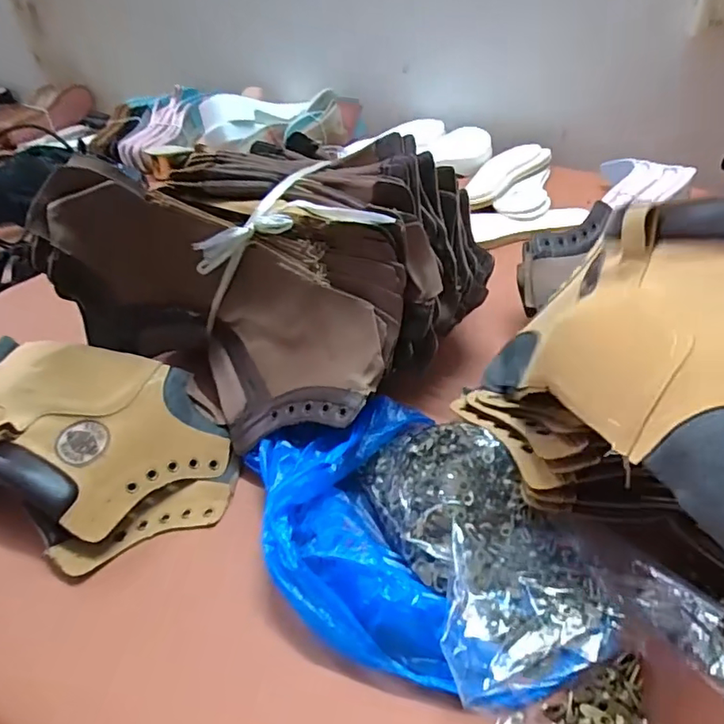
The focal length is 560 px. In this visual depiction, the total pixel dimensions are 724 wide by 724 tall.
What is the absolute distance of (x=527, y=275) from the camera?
1.846 ft

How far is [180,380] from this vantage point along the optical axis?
50.0 cm

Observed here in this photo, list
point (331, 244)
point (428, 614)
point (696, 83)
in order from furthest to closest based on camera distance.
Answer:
point (696, 83) > point (331, 244) > point (428, 614)

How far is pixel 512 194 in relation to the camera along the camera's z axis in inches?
32.41

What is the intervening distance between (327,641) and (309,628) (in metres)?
0.013

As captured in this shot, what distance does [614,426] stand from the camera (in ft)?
0.897

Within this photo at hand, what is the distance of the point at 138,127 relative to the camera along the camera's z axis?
1215 millimetres

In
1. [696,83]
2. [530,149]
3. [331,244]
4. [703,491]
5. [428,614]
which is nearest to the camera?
[703,491]

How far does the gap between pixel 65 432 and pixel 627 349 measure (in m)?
0.413

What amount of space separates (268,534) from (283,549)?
0.016m

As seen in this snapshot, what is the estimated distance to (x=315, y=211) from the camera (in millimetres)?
449

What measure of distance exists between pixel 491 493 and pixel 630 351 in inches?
6.37

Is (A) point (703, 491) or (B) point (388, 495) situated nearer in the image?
(A) point (703, 491)

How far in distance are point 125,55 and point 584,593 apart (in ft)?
5.189

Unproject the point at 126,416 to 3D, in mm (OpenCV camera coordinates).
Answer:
(-195, 45, 462)

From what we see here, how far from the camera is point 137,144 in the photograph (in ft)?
3.903

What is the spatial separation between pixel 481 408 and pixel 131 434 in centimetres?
28.4

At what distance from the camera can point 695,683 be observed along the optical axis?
0.328m

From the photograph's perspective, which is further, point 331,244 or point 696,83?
point 696,83

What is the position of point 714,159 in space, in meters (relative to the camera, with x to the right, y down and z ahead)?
(0.522, -0.300, 0.825)

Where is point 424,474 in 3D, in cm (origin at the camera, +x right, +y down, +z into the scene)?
(4.6, 8.2, 40.6)

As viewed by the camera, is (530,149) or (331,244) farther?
(530,149)

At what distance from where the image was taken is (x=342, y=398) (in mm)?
424
